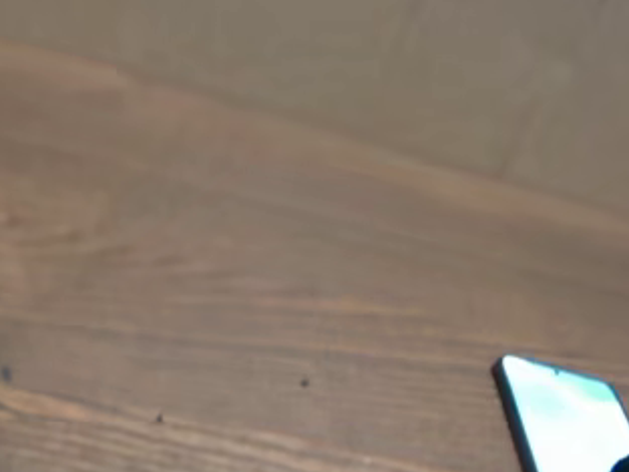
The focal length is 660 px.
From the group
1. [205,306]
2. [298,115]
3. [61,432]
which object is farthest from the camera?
[298,115]

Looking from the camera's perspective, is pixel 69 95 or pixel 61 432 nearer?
pixel 61 432

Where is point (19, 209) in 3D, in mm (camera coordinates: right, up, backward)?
(-169, 15, -359)

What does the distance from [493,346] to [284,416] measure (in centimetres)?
16.6

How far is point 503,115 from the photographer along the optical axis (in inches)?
24.75

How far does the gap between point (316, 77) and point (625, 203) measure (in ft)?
1.123

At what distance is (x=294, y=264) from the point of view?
1.346ft

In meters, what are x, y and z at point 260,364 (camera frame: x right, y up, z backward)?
(-0.028, -0.065, -0.326)

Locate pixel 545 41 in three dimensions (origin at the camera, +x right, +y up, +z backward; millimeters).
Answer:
(198, 168, -596)

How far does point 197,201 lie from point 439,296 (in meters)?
0.171

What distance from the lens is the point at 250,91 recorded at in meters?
0.593

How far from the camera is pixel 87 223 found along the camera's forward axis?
370mm

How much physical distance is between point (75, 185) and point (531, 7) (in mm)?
411

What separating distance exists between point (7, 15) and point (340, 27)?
0.929ft

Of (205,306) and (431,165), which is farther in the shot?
(431,165)

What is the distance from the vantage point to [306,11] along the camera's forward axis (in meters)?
0.563

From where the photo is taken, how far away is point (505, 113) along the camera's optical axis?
62.8 centimetres

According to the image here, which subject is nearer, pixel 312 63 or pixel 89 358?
pixel 89 358

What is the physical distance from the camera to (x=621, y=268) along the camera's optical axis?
58.0 centimetres

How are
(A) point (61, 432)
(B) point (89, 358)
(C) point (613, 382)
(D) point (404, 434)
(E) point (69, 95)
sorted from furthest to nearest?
(E) point (69, 95)
(C) point (613, 382)
(D) point (404, 434)
(B) point (89, 358)
(A) point (61, 432)

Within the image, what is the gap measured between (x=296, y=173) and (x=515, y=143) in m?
0.244

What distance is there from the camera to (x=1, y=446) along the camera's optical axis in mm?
237

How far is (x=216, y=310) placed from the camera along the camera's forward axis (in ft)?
1.143
